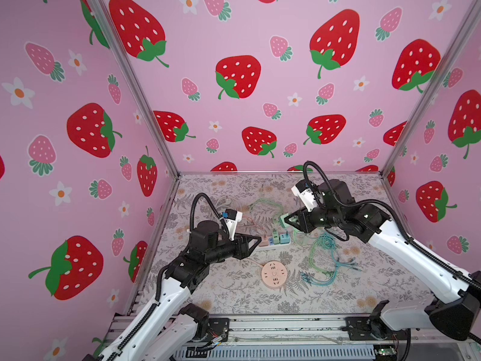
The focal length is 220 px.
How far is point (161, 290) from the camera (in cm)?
49.2
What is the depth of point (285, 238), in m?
0.91
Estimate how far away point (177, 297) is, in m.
0.49
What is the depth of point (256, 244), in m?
0.69
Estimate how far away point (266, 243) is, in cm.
91.7
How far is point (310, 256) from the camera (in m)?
0.93
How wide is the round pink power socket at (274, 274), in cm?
10.1
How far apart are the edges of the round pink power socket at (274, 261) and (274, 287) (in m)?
0.10
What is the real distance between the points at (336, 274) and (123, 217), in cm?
85.4
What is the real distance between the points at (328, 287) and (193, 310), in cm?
49.4
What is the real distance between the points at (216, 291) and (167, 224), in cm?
40.5
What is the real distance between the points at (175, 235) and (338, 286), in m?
0.73
